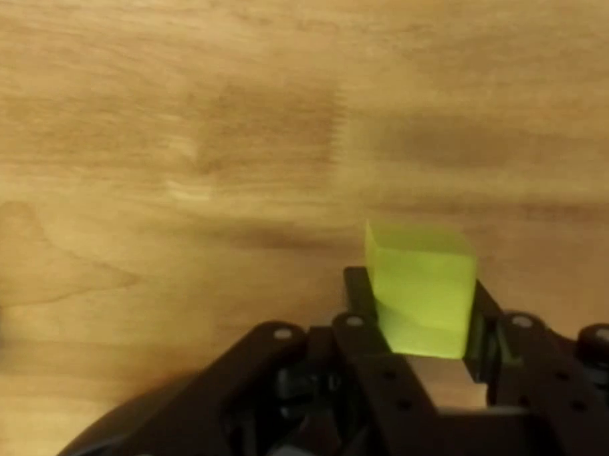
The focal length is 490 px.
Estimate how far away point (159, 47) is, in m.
0.188
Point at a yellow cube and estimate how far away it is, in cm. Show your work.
Pixel: (420, 259)
Opposite edges: (371, 287), (473, 294)
Size in the image = √((473 − 371)² + (294 − 287)²) = 102 px
Physical size ≈ 3.0 cm
Depth = focal length × physical size ÷ size in the image = 490 × 3.0 ÷ 102 = 14.4 cm
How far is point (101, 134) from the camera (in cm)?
20.1
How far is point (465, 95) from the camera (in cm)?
19.3
